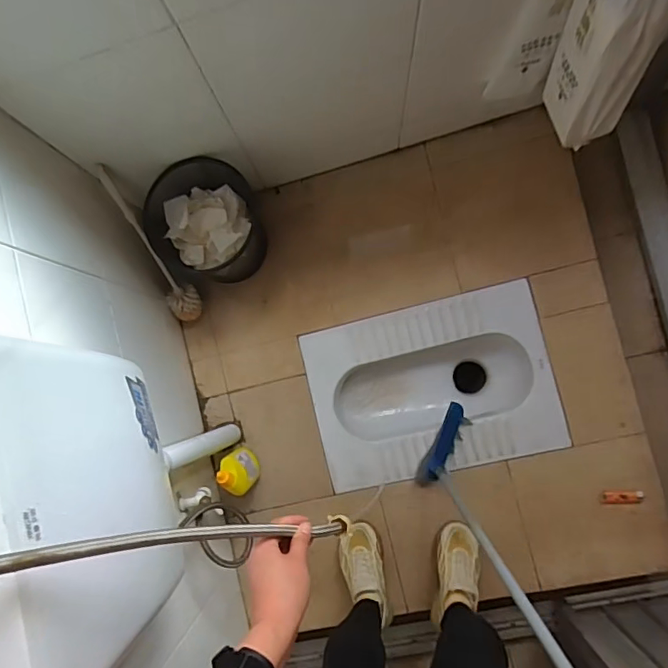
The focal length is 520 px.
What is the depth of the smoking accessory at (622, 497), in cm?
112.4
